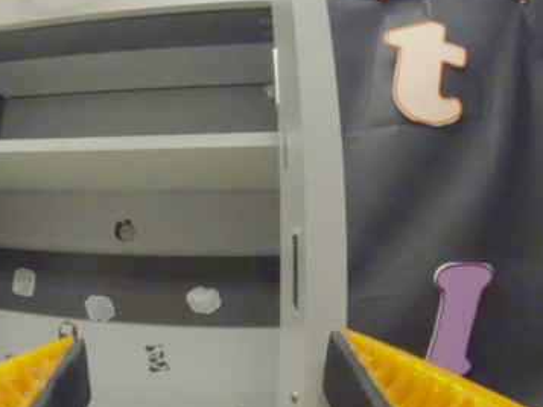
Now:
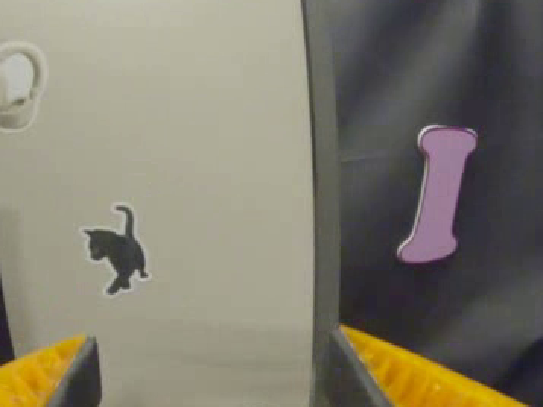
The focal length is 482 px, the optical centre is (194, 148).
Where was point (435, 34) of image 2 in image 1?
[457, 176]
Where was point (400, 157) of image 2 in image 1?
[417, 293]
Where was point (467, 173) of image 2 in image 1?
[482, 306]
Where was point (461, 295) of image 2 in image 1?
out of view
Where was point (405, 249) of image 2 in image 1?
hidden
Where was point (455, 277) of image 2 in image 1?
hidden
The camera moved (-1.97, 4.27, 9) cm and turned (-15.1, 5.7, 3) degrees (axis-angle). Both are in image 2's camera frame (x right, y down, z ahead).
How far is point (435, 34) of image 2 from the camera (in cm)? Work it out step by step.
In image 1: (457, 176)
Lens distortion: too large to triangulate
Depth ≈ 79.5 cm
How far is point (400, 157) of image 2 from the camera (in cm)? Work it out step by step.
In image 1: (417, 293)
Lens distortion: too large to triangulate
Depth ≈ 80.4 cm
